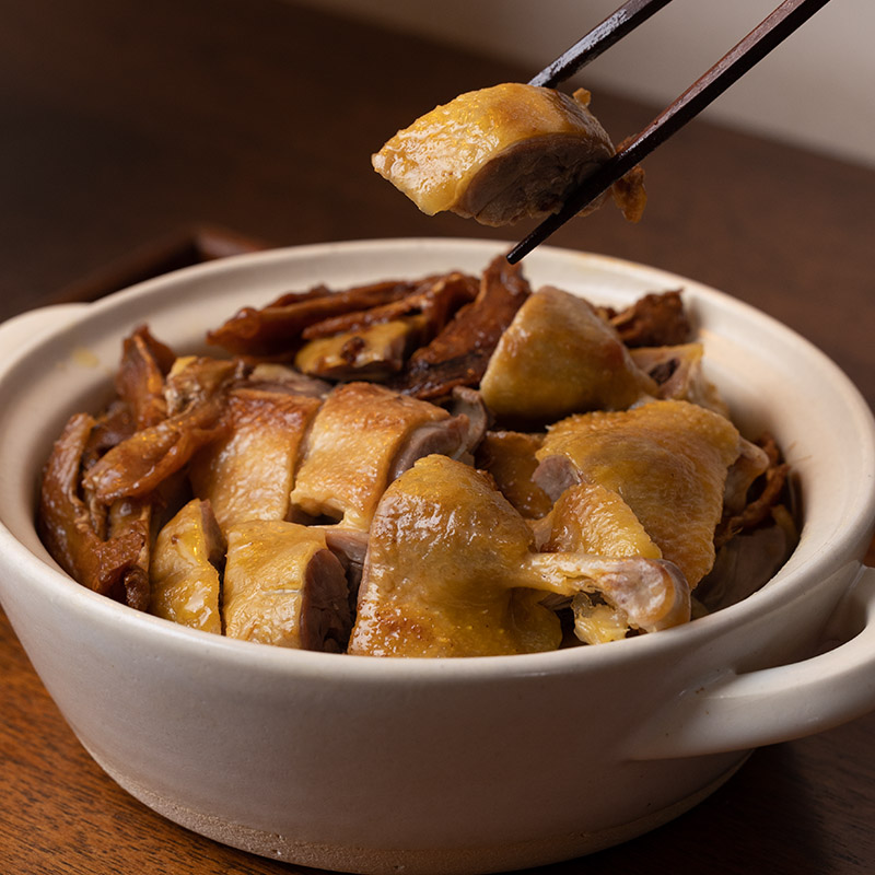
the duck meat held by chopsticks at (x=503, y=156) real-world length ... 6 cm
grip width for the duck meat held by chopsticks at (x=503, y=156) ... 3 cm
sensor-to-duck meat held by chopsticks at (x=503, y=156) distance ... 41 cm
